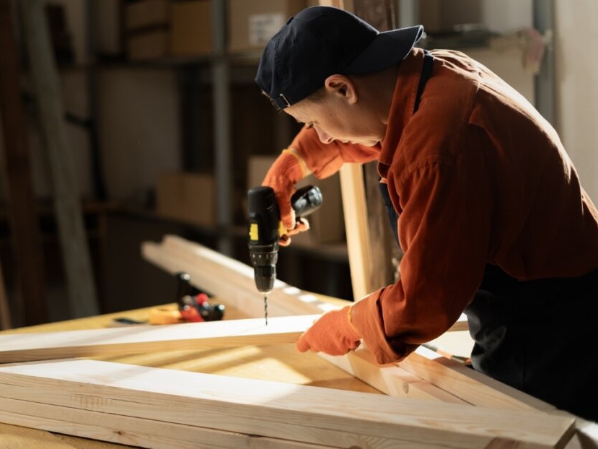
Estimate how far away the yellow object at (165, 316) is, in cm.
224.8
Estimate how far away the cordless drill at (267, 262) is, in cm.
193.2
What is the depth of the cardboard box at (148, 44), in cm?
481.8
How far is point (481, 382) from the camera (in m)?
1.526
